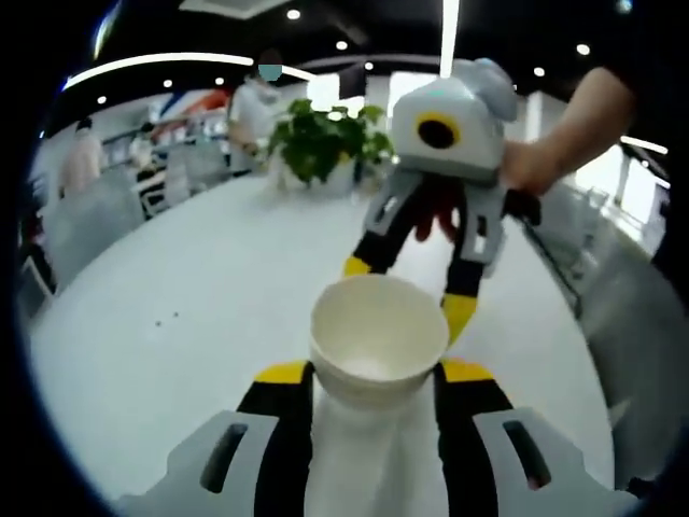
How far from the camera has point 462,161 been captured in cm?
12.4

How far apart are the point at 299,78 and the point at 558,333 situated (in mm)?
6189

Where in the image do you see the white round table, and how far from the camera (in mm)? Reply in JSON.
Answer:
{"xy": [183, 323], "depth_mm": 225}

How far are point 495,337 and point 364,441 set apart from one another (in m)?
0.20

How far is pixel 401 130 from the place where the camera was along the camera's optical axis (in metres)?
0.13

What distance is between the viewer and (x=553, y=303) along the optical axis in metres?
0.29

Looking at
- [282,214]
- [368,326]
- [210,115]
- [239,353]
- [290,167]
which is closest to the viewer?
[368,326]

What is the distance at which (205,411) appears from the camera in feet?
0.46

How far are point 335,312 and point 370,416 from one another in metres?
0.11

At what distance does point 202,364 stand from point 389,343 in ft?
0.68

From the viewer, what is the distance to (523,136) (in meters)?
3.43

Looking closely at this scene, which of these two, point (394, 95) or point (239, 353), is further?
point (394, 95)

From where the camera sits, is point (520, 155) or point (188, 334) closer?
point (520, 155)

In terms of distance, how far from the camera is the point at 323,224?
0.48 m

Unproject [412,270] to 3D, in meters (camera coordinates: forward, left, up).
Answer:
(0.356, -0.072, -0.010)

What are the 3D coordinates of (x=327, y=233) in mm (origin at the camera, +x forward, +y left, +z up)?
(451, 78, 63)

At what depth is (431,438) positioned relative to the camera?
14.8 centimetres

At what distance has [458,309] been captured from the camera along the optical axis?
13.2 cm
